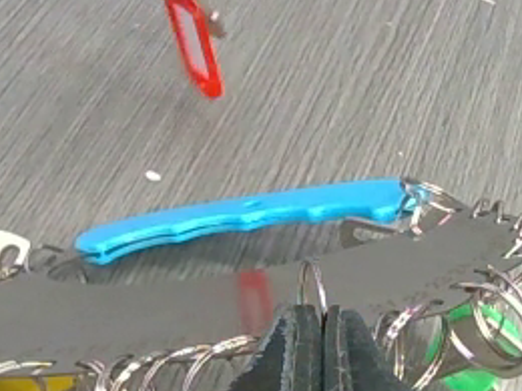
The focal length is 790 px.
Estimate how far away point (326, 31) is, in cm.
35.0
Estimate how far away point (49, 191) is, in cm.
28.4
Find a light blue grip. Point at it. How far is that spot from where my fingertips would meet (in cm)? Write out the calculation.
Where the fingertips would meet: pixel (321, 325), depth ~ 14.9 cm
Light blue grip: pixel (374, 199), depth ~ 24.8 cm
Ahead = object depth - fingertip depth = 24.8 - 14.9 = 9.9 cm
Right of the fingertips ~ 1.4 cm
Down from the fingertips ~ -2.7 cm
Distance = sqrt(ahead**2 + right**2 + down**2) = sqrt(9.9**2 + 1.4**2 + (-2.7)**2) = 10.4 cm
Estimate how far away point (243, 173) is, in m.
0.30
